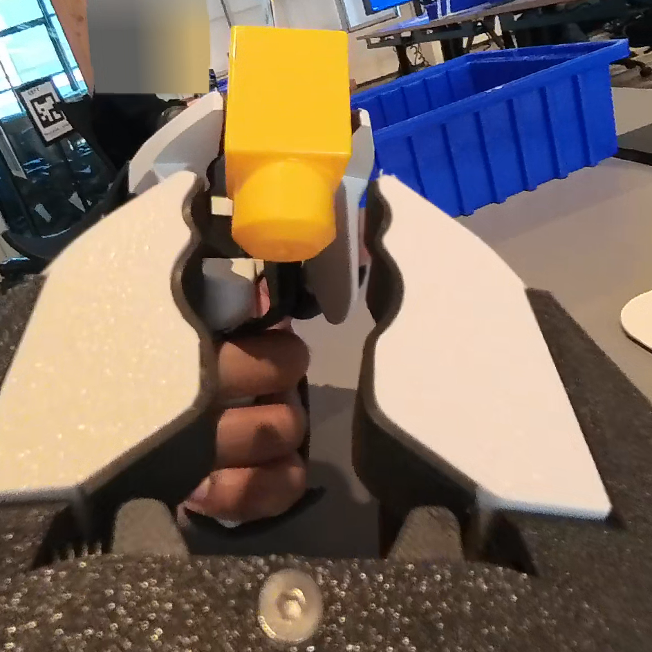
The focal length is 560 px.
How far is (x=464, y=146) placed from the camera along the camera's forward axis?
46.9 centimetres

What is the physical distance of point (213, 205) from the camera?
8.70 inches

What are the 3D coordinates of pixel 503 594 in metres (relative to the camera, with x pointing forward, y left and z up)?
(0.059, -0.016, -0.023)

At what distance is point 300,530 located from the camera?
0.857 feet

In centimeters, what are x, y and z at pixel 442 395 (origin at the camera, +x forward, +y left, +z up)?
(8.0, -1.5, -0.8)

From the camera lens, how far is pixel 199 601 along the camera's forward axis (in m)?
0.055

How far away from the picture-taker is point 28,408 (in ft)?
0.236

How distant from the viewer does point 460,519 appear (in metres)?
0.072

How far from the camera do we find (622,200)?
1.439 ft

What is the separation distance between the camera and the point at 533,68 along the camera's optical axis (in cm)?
57.0

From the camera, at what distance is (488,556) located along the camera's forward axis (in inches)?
2.92
